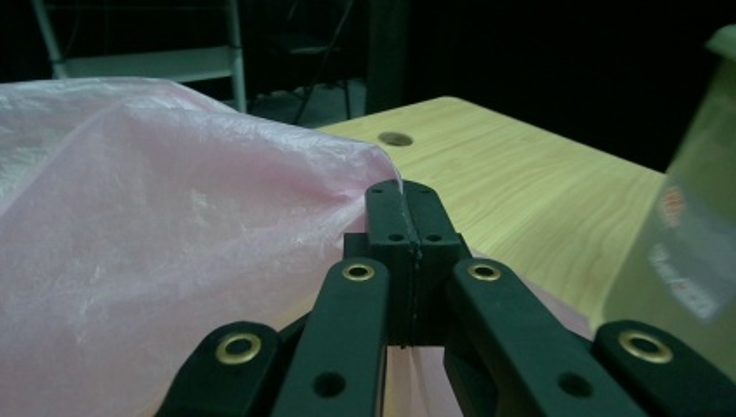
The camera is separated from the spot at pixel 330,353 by 0.056 metres.
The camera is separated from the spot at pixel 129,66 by 1.713 metres.
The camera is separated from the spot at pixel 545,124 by 1.263 metres.
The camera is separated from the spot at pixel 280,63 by 2.306 metres.
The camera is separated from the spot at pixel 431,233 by 0.090 metres.
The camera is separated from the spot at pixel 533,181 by 0.467 metres.
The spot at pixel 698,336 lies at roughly 0.197 metres from the camera.
